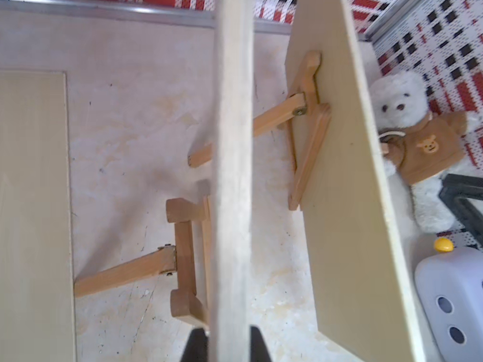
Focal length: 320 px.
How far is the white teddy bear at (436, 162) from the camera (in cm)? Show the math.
True size ≈ 30.3 cm
Opposite edges: (417, 74), (450, 227)
Size in pixels = √((450 − 417)² + (227 − 74)²) = 157 px
Depth = focal length × true size / size in pixels = 320 × 30.3 / 157 = 61.8 cm
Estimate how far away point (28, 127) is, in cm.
48.2
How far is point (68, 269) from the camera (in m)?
0.440
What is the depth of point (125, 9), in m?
0.618
